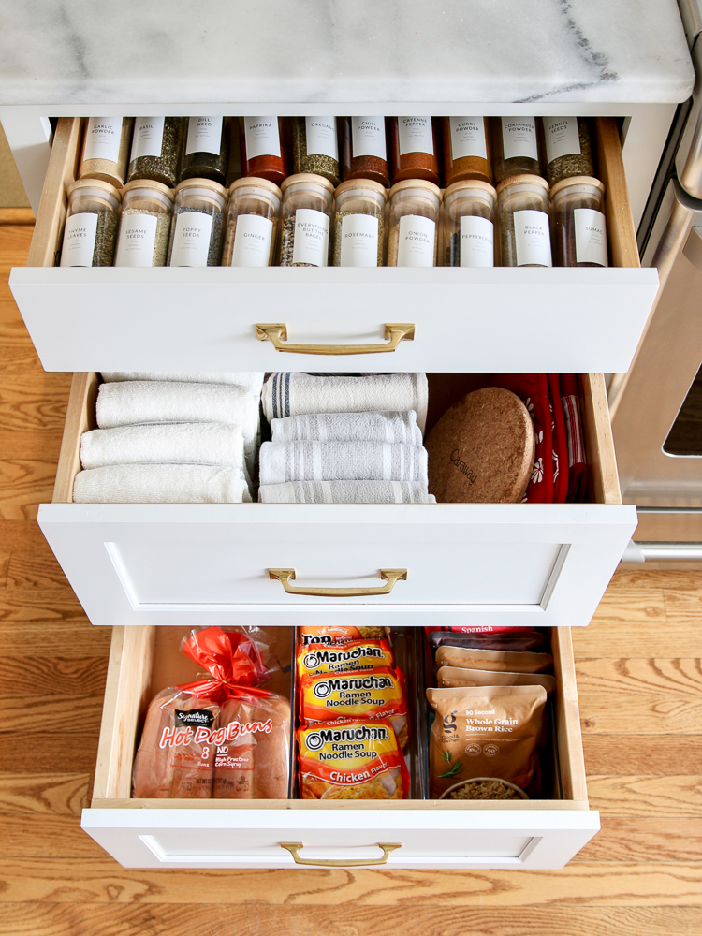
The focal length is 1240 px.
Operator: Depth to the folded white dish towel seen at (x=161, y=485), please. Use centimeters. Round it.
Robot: 118
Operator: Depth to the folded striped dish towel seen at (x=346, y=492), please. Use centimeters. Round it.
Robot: 120
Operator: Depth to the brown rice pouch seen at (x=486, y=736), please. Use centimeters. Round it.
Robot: 132
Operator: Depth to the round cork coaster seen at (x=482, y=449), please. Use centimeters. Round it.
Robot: 128
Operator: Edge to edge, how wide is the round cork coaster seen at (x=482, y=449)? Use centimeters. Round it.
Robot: 13
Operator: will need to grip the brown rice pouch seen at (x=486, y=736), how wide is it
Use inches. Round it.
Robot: 5
